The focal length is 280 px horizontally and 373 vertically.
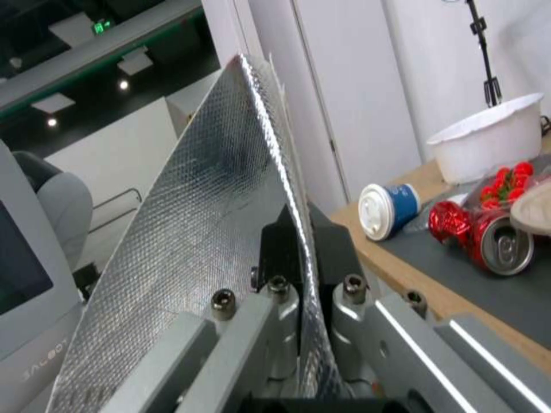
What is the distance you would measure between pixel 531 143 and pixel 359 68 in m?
0.831

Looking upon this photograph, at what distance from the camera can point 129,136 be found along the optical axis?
3.103 meters

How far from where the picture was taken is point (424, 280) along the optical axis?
37.8 centimetres

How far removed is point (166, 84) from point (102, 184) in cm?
260.4

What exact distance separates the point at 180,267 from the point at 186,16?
4.293 metres

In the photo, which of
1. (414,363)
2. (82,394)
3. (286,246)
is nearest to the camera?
(414,363)

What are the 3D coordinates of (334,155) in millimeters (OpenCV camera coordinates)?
(280, -192, 1311)

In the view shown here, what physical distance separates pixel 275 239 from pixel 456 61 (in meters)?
1.181

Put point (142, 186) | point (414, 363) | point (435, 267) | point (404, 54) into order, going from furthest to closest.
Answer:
point (142, 186) > point (404, 54) > point (435, 267) > point (414, 363)

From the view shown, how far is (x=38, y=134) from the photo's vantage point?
4.920m

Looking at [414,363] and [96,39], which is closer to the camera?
[414,363]

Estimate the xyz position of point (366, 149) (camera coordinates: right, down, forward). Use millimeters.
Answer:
(430, -213, 1313)

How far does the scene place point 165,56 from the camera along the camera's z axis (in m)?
5.144

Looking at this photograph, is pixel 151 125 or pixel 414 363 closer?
pixel 414 363

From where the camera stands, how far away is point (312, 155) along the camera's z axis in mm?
1406

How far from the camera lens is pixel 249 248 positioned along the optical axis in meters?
0.170

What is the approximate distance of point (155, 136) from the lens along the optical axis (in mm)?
3124

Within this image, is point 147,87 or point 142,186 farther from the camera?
point 147,87

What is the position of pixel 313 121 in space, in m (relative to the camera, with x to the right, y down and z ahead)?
(0.182, -0.316, 1.340)

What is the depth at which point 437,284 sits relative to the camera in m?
0.357

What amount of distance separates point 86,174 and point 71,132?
2.568m

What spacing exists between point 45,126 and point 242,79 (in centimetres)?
637.0

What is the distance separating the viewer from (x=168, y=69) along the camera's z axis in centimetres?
517.4
